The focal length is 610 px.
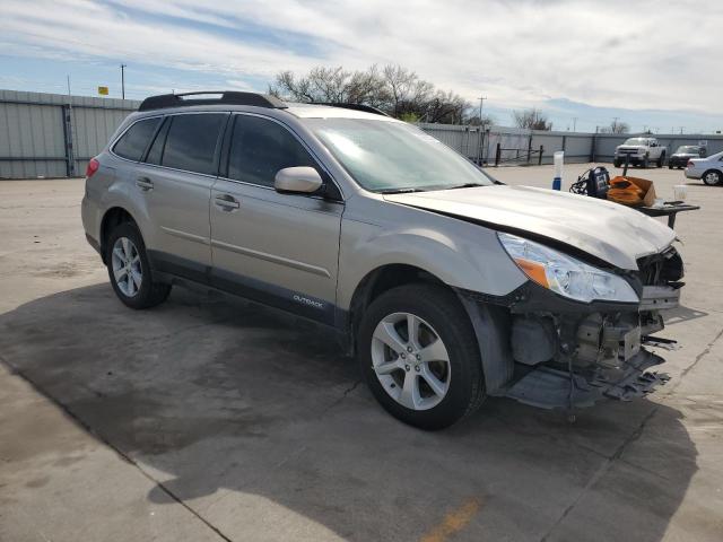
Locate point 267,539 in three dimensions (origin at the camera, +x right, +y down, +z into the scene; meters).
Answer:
(-0.38, 1.09, 2.48)

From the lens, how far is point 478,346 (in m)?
3.08

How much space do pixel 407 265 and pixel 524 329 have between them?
72 cm

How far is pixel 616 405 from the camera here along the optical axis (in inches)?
150

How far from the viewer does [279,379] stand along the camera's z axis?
404cm

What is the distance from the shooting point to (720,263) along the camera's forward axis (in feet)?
26.7

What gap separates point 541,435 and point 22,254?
275 inches

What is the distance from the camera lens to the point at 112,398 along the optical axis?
371 cm

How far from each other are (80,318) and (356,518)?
11.7 feet

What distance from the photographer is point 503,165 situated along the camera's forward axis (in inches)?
1518

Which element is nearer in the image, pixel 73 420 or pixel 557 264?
pixel 557 264

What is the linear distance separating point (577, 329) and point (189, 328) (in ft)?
10.6

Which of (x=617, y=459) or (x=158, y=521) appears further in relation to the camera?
(x=617, y=459)

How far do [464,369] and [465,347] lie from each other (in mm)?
114

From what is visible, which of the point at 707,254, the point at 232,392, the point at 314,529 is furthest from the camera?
the point at 707,254

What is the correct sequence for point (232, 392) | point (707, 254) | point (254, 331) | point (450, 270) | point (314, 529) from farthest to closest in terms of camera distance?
point (707, 254) > point (254, 331) > point (232, 392) > point (450, 270) > point (314, 529)

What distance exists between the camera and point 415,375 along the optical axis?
334cm

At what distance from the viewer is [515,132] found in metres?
40.1

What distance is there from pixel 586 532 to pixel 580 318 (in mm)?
949

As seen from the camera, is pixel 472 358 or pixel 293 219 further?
pixel 293 219

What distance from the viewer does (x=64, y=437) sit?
3240 millimetres

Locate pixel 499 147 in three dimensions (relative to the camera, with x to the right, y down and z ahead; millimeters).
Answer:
(8576, -7666, 37750)

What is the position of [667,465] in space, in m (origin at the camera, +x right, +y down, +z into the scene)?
(1.56, 1.00, 3.12)
